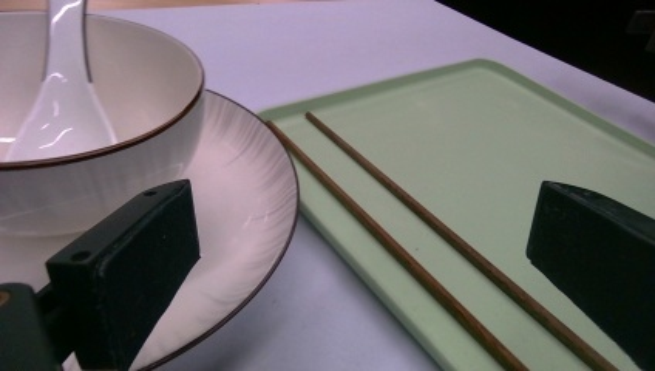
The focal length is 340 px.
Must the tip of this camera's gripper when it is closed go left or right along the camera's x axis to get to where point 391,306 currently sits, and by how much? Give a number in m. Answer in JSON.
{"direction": "right", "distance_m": 0.022}

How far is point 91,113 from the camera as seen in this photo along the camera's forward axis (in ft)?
0.512

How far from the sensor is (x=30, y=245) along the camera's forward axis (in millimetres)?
149

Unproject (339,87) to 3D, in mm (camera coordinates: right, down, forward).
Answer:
(11, -93, 318)

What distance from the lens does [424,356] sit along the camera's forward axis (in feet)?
0.516

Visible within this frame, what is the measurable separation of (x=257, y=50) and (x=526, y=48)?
45.7cm

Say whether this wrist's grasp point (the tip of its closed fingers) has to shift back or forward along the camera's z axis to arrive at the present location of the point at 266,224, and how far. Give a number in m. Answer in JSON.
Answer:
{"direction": "forward", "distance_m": 0.059}

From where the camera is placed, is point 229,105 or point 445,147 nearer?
point 229,105

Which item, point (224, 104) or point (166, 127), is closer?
point (166, 127)

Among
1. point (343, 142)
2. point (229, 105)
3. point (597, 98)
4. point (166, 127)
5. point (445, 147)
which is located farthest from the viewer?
point (597, 98)

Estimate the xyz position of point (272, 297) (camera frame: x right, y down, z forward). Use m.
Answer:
(-0.027, 0.054, 0.162)

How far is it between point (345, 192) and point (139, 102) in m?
0.127

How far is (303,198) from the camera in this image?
208 millimetres

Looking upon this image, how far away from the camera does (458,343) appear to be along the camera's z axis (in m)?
0.163

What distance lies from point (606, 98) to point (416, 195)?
42.2cm

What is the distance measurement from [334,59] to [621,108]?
39.7cm

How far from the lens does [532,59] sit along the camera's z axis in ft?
1.685

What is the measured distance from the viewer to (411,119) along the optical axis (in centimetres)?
30.0

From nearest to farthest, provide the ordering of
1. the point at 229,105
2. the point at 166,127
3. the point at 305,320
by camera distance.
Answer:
1. the point at 166,127
2. the point at 305,320
3. the point at 229,105

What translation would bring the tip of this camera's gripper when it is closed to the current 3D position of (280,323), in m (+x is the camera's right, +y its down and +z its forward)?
(-0.032, 0.062, 0.043)

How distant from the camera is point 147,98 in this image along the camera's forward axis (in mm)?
172

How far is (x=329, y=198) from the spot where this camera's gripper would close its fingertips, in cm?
10.2

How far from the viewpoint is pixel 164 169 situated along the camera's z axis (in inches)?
5.08

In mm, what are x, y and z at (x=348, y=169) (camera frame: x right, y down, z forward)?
(14, -12, 236)

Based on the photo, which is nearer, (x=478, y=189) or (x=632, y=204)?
(x=478, y=189)

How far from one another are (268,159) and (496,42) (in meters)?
0.503

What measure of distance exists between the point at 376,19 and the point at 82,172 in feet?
1.553
